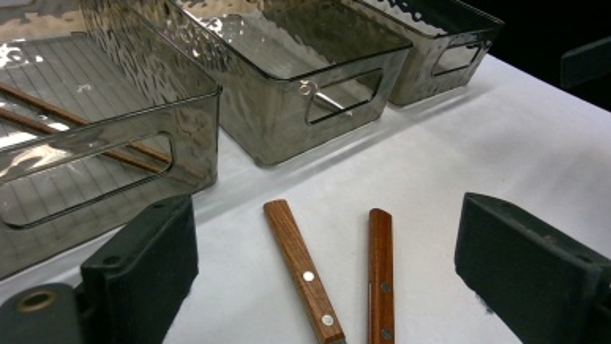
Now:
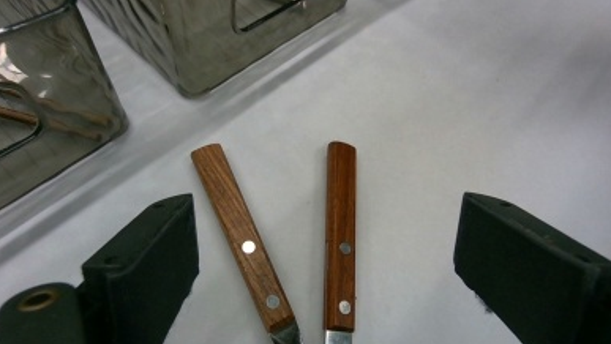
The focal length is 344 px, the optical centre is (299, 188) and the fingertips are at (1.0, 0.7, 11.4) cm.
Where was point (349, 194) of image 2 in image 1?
[388, 248]
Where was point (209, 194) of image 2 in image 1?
[277, 235]
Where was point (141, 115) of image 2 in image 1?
[225, 175]
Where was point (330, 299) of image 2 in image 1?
[374, 325]
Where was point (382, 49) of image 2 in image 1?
[409, 150]
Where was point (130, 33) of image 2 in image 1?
[226, 119]
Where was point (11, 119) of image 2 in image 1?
[137, 165]
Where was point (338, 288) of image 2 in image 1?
[380, 317]
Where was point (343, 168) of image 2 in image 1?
[382, 228]
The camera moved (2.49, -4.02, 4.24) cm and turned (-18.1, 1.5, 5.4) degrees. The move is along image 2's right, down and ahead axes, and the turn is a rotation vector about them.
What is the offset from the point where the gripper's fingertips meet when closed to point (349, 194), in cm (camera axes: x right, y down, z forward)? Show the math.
Match in image 1: (388, 248)
Lens distortion: small
Corrected for the turn = (388, 248) rotated by (18.1, -1.5, -5.4) degrees = (378, 130)
Disparity in y = 130 - 194 = -64 px
Pixels from centre = 130 - 188 = -58 px
Depth = (focal length × move down - pixels from centre × move ahead) / disparity = (344 × (-4.02) - (-58) × 4.24) / (-64) = (-1382.88 - (-245.92)) / (-64) = -1136.96 / (-64) = 17.8 cm
Right of the camera = (x - centre x) × depth / focal length = (349 - 299) × 17.8 / 344 = 2.6 cm
Down from the camera = (y - centre y) × depth / focal length = (194 - 188) × 17.8 / 344 = 0.3 cm
Offset = (right, down, depth) - fingertips = (2.6, 0.3, 17.8) - (1.0, 0.7, 11.4) = (1.6, -0.4, 6.4) cm
If I closed now, would that point be between the fingertips? no
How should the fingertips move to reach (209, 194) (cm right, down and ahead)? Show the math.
Match in image 1: (277, 235)
Lens distortion: small
Corrected for the turn = (277, 235) rotated by (18.1, -1.5, -5.4) degrees = (267, 128)
Disparity in y = 128 - 194 = -66 px
Pixels from centre = 128 - 188 = -60 px
Depth = (focal length × move down - pixels from centre × move ahead) / disparity = (344 × (-4.02) - (-60) × 4.24) / (-66) = (-1382.88 - (-254.4)) / (-66) = -1128.48 / (-66) = 17.1 cm
Right of the camera = (x - centre x) × depth / focal length = (209 - 299) × 17.1 / 344 = -4.5 cm
Down from the camera = (y - centre y) × depth / focal length = (194 - 188) × 17.1 / 344 = 0.3 cm
Offset = (right, down, depth) - fingertips = (-4.5, 0.3, 17.1) - (1.0, 0.7, 11.4) = (-5.5, -0.4, 5.7) cm
If I closed now, would that point be between the fingertips? no
